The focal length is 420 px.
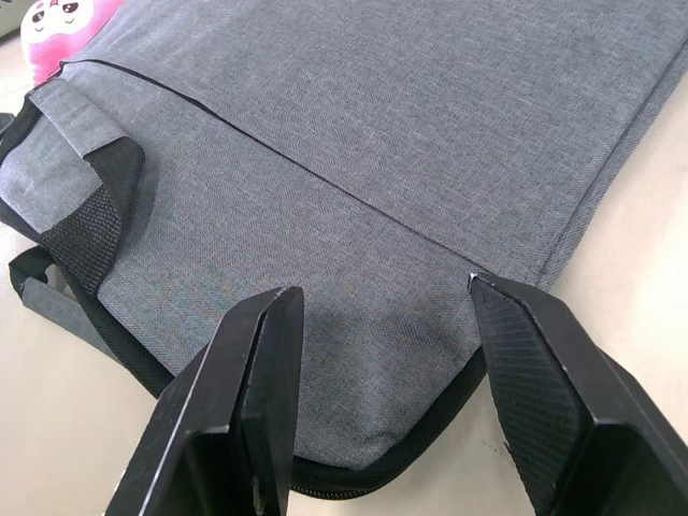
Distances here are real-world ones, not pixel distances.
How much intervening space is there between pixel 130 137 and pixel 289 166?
0.083 metres

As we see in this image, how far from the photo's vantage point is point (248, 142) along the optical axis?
15.4 centimetres

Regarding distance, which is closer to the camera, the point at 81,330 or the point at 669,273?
the point at 669,273

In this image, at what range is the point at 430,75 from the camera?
0.474 feet

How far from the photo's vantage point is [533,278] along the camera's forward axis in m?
0.112

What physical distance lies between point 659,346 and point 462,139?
83mm

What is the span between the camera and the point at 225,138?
0.160m

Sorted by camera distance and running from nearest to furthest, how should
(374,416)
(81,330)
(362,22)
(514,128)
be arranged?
(374,416), (514,128), (362,22), (81,330)

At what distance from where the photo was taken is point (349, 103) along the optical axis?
148 millimetres

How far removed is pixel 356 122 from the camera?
0.473 ft

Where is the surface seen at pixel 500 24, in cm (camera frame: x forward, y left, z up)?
(14.6, -5.5, 8.2)

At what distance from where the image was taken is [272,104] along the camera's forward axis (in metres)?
0.158

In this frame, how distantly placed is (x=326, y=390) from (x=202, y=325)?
1.79 inches

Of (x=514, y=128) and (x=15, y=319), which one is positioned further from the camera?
(x=15, y=319)

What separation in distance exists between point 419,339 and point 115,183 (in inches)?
5.13

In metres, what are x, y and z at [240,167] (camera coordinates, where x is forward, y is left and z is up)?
(0.150, 0.037, 0.032)

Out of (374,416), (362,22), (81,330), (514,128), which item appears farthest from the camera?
(81,330)

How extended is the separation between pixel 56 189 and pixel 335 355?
146 millimetres

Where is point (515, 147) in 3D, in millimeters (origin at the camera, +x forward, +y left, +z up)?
(126, -52, 33)

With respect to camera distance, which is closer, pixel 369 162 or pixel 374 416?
pixel 374 416

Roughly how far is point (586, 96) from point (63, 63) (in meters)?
0.267

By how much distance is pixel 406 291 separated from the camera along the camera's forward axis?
0.379ft

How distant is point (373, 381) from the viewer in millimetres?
110
